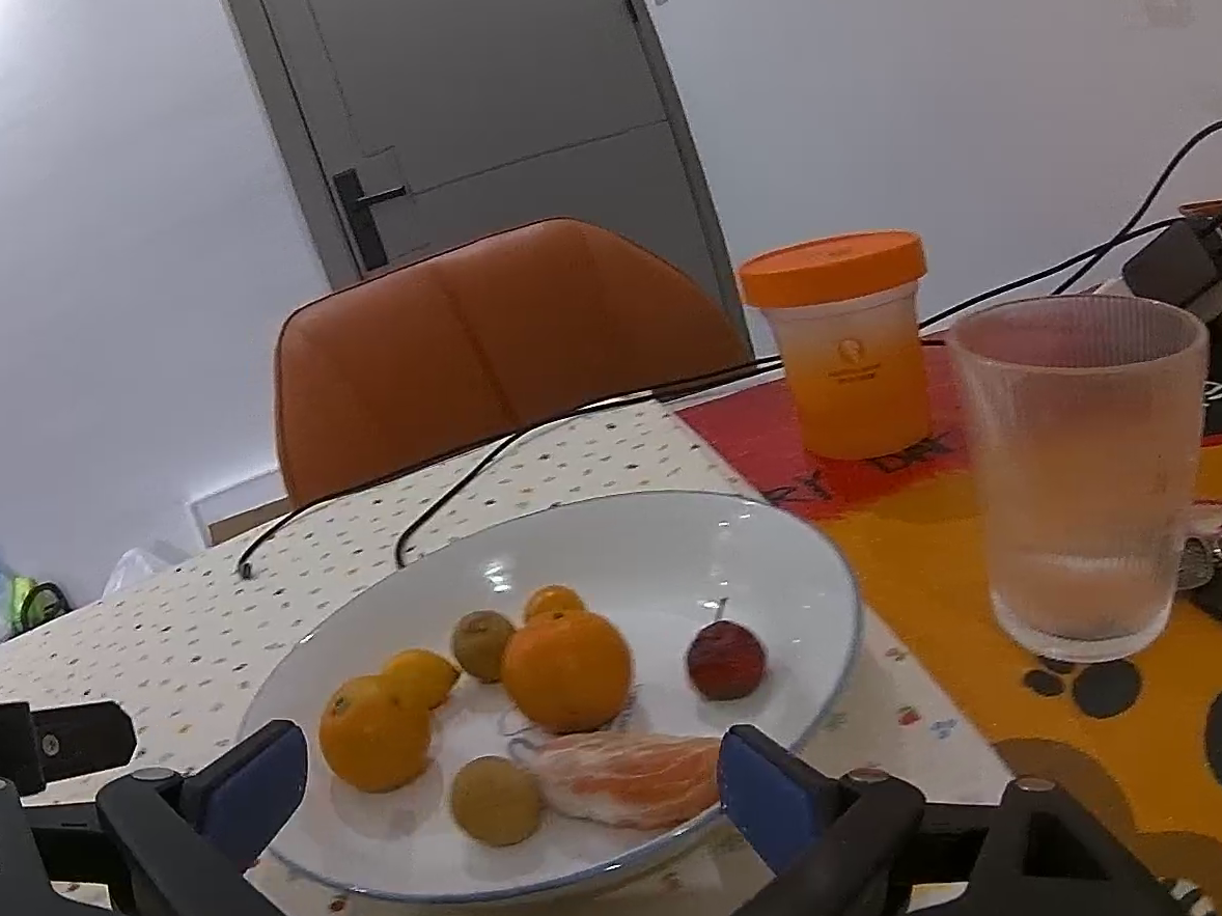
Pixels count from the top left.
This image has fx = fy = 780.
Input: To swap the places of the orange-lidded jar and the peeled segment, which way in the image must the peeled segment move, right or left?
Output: Right
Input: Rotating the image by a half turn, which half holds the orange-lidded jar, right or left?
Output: Left
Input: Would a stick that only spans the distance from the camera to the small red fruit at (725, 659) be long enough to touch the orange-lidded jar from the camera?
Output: No
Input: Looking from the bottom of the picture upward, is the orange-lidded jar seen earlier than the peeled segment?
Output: No
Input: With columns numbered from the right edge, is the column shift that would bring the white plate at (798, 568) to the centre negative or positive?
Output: Positive
